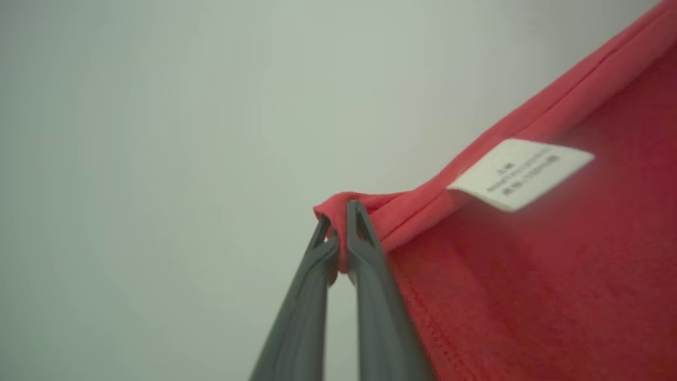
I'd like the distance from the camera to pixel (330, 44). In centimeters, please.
42.8 cm
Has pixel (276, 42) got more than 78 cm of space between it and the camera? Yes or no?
No
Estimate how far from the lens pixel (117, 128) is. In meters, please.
0.402 m
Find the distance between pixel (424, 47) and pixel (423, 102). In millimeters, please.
101 mm
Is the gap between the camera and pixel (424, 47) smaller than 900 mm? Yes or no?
Yes
